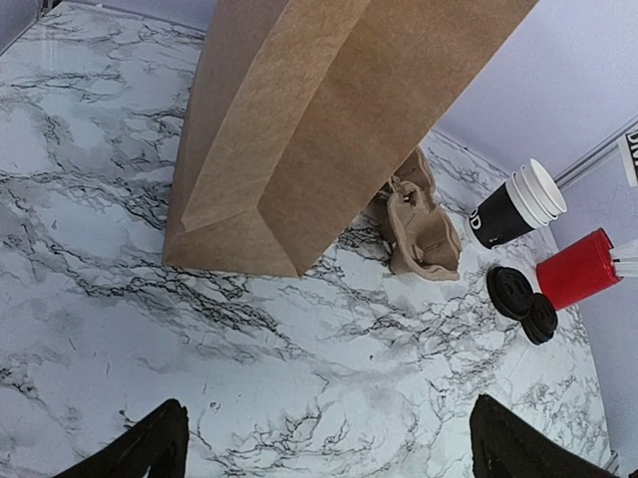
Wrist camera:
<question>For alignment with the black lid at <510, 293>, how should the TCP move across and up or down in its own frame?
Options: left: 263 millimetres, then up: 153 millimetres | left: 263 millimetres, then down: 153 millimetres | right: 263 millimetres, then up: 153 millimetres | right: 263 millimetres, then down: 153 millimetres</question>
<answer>right: 263 millimetres, then down: 153 millimetres</answer>
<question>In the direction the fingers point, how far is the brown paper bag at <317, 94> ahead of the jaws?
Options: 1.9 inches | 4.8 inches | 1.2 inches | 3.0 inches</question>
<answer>4.8 inches</answer>
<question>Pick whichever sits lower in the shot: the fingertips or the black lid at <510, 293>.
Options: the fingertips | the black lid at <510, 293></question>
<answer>the fingertips</answer>
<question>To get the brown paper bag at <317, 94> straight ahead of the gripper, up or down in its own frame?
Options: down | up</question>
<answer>up</answer>
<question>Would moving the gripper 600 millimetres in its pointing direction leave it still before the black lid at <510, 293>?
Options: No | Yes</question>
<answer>No</answer>
